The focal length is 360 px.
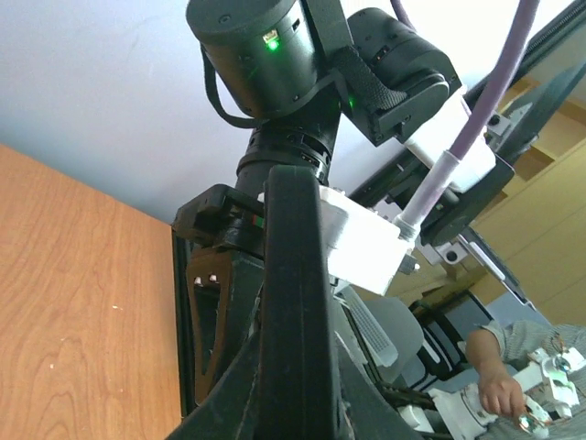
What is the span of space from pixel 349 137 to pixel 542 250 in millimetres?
2921

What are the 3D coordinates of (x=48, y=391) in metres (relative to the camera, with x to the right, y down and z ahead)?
(-0.233, 0.164, 0.341)

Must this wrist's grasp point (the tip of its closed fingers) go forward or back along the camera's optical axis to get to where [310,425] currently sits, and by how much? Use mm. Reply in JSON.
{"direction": "back", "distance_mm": 41}

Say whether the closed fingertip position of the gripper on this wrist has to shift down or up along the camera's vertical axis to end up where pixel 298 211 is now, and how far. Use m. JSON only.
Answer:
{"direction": "up", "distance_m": 0.037}

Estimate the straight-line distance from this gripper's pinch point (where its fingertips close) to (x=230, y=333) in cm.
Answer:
8.5

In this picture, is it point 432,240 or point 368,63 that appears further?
point 432,240

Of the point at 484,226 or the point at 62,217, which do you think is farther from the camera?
the point at 484,226

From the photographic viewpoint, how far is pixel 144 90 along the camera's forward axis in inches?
22.24

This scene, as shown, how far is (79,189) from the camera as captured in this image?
566 mm

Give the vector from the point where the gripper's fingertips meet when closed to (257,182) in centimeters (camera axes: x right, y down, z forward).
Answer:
(-2.0, -5.7, 11.7)

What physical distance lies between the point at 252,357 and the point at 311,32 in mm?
176

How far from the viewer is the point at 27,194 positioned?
480 mm

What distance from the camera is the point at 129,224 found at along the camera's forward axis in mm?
602

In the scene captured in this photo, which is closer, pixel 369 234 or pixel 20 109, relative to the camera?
pixel 369 234

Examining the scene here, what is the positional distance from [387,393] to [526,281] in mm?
2629

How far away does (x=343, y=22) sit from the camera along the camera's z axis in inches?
7.64

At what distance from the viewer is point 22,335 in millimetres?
358

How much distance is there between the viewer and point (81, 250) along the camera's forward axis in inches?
19.21

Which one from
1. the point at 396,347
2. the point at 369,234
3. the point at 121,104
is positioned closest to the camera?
the point at 369,234

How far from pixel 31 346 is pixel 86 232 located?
0.644 feet

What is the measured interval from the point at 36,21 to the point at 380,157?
0.631 metres

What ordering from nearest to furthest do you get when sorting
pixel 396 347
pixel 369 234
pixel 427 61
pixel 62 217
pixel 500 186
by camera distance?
pixel 369 234 → pixel 427 61 → pixel 500 186 → pixel 62 217 → pixel 396 347

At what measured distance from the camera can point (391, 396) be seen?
0.857m

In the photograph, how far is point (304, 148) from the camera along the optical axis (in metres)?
0.222

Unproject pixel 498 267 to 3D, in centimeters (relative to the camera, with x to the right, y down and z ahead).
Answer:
(35.3, 7.8, 60.2)

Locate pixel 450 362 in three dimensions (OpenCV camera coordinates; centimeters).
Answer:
(119.0, 105.1, 264.4)

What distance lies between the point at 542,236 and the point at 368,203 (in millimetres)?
2854
